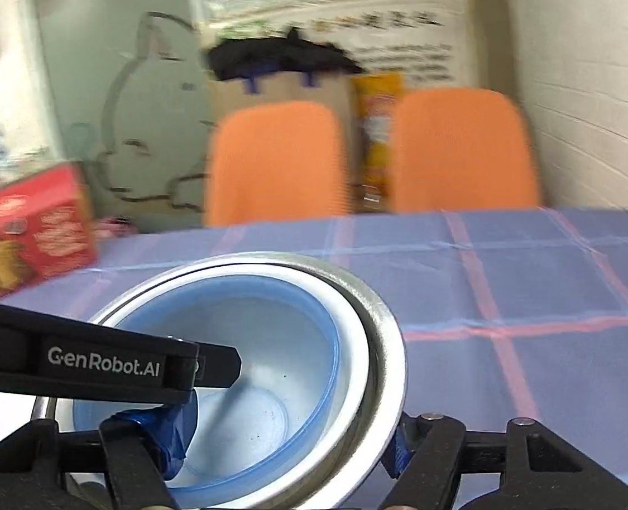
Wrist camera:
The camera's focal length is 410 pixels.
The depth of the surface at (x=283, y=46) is 47.0 inches.
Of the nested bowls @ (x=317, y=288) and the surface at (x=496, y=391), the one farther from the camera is the surface at (x=496, y=391).
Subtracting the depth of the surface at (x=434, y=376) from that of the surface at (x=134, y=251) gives 11.9 inches.
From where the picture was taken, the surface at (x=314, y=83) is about 47.2 inches away.
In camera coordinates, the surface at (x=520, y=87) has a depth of 48.6 inches.
